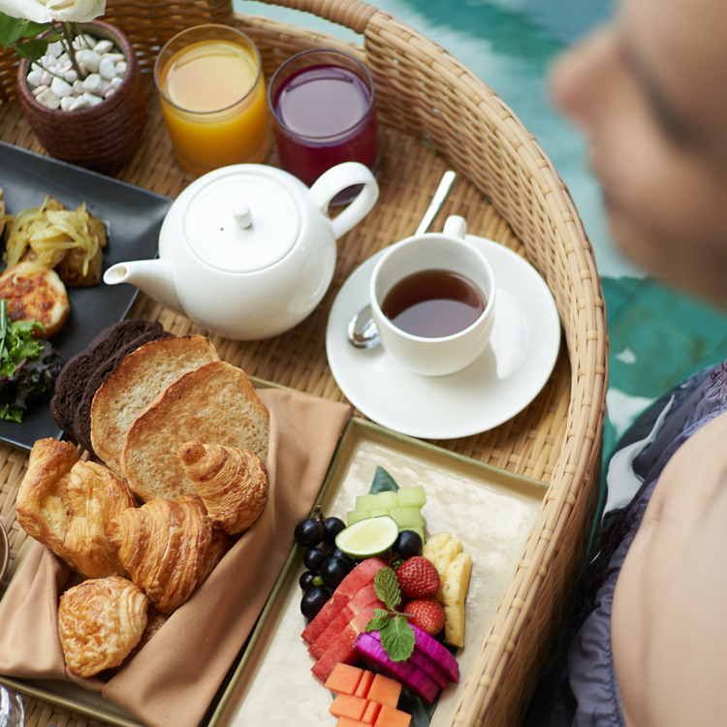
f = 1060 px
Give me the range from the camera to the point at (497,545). roughly 639mm
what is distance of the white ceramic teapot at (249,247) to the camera roughly 650mm
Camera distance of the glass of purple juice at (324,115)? roughly 711mm
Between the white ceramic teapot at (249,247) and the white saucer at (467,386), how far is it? roughly 163mm
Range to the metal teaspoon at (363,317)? roughly 694mm
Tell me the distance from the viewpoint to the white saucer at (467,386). roughly 677mm
